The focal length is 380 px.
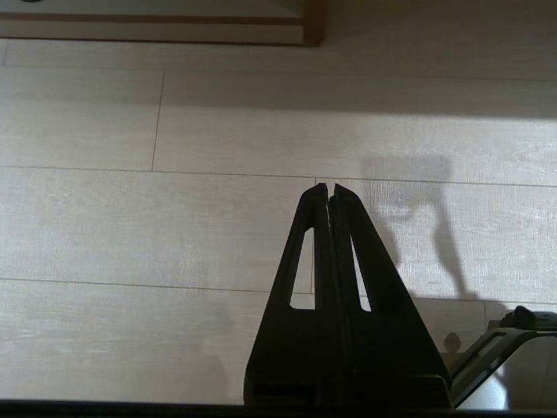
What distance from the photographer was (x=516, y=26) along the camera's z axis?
67.9 cm

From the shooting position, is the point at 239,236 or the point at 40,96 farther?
the point at 40,96

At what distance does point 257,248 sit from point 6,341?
0.45 metres

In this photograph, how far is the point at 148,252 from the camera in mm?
657

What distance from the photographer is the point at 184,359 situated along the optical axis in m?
0.62

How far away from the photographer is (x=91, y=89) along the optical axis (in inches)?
28.26

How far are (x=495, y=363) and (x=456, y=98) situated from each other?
475mm

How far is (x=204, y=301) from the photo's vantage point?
0.64 m

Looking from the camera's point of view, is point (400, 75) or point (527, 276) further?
point (400, 75)

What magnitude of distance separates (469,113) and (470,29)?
166mm

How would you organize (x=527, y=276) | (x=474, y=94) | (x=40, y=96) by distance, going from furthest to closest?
(x=40, y=96) → (x=474, y=94) → (x=527, y=276)

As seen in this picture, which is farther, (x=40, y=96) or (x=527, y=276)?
(x=40, y=96)

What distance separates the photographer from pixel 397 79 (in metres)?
0.68

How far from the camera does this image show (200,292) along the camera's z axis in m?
0.64

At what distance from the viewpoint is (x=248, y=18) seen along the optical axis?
2.106 ft

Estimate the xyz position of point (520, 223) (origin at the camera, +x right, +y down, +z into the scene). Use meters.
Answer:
(0.410, 0.024, 0.619)

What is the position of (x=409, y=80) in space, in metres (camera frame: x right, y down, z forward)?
(0.237, -0.232, 0.677)

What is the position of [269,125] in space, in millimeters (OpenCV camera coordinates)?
(-16, -151, 682)

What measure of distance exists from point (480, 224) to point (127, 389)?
64.5cm

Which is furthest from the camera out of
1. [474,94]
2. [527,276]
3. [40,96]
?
[40,96]

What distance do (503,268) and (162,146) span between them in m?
0.62

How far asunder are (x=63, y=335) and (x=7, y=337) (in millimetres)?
95

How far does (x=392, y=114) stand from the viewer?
66.9cm
